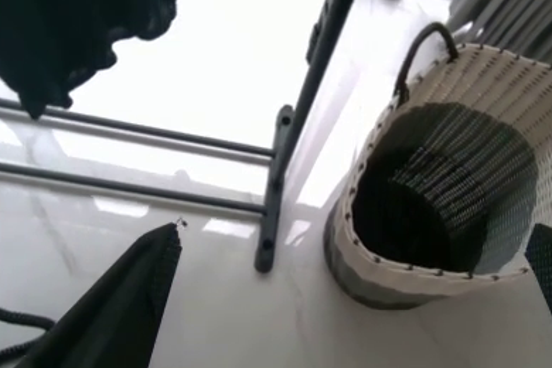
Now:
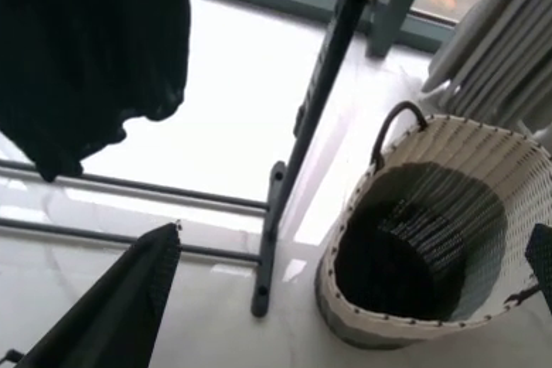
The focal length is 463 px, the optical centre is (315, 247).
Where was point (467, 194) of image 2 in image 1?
[493, 141]
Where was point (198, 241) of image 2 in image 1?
[199, 189]
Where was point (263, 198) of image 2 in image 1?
[269, 145]
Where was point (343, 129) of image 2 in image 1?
[355, 73]
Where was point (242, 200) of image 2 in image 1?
[246, 146]
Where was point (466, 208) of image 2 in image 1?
[491, 157]
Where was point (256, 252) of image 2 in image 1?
[261, 203]
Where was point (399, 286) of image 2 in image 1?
[414, 243]
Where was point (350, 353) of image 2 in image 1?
[360, 312]
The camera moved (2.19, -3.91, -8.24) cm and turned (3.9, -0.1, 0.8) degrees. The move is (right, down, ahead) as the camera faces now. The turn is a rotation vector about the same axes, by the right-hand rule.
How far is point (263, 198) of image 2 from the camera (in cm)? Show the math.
Match in image 1: (269, 145)
Lens distortion: small
Without the rotation = (269, 145) rotated by (-3.9, 0.1, -0.8) degrees = (269, 178)
Parallax in y = 178 − 198 = -20 px
Pixels from centre = 178 − 247 = -69 px
Depth = (focal length × move down − pixels from centre × move ahead) / parallax = (463 × (-3.91) − (-69) × (-8.24)) / (-20) = (-1810.33 − 568.56) / (-20) = -2378.89 / (-20) = 118.9 cm
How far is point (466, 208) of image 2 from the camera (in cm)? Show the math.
Match in image 1: (491, 157)
Lens distortion: small
Without the rotation = (491, 157) rotated by (-3.9, 0.1, -0.8) degrees = (489, 187)
Parallax in x = 489 − 466 = 23 px
Pixels from centre = 489 − 315 = 174 px
Depth = (focal length × move right − pixels from centre × move ahead) / parallax = (463 × 2.19 − 174 × (-8.24)) / 23 = (1013.97 − (-1433.76)) / 23 = 2447.73 / 23 = 106.4 cm
